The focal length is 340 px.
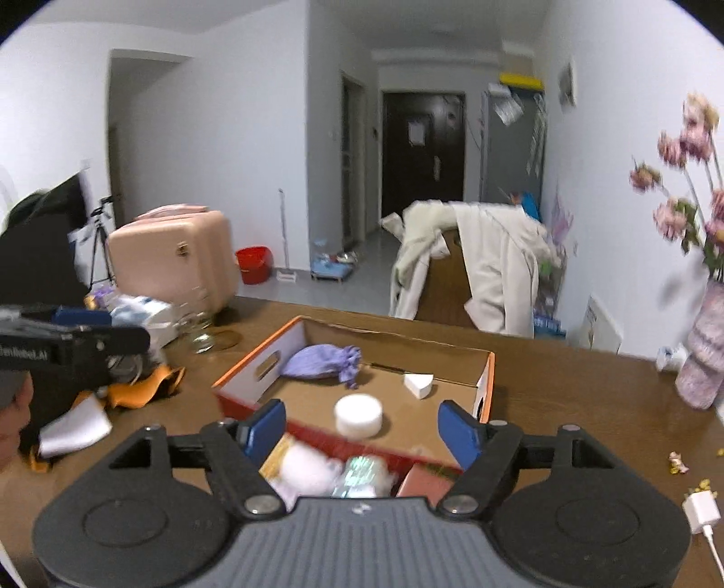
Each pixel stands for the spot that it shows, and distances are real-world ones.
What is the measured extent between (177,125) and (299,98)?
146.5 cm

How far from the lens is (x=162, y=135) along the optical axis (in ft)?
9.005

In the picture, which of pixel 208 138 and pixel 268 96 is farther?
pixel 208 138

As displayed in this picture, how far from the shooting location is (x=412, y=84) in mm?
3685

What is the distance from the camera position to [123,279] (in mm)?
644

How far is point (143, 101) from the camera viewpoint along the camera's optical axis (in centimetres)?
258.6

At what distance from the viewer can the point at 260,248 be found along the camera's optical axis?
9.837 ft

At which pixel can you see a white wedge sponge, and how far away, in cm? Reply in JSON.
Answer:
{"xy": [419, 385], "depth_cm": 48.5}

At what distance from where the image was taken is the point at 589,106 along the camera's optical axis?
1.156 m

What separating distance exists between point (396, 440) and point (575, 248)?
5.661 ft

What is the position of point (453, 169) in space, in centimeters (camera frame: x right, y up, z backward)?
(122.2, 215.3, -413.5)

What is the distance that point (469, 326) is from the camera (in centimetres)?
116.8

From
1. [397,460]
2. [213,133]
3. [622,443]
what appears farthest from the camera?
[213,133]

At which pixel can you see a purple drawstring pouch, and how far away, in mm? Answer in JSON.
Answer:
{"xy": [317, 362], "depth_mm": 508}

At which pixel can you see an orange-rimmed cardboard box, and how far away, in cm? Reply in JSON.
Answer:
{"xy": [254, 353], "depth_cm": 47.0}

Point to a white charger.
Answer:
(702, 511)

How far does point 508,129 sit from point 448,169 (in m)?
1.891

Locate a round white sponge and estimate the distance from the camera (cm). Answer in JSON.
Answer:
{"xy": [359, 414], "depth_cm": 41.4}

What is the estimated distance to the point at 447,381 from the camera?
20.43 inches

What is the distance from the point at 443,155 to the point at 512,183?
6.175 ft

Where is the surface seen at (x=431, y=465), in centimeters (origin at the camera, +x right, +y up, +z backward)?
(6.6, -13.4, -30.3)
